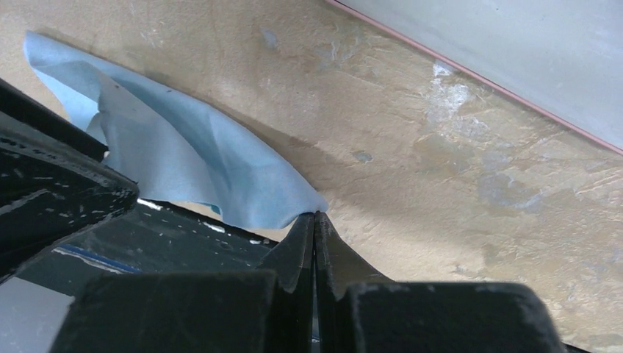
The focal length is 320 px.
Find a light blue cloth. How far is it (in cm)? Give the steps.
Location: (195, 159)
Opposite edges: (59, 100), (315, 211)
Apparent size = sqrt((315 - 59)^2 + (211 - 100)^2) = 279 px
Physical size ≈ 13.7 cm
Distance from the camera = focal length * physical size / apparent size = 320 * 13.7 / 279 = 15.7 cm
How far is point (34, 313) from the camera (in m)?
0.256
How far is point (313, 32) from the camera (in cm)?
13.6
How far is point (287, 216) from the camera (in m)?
0.145
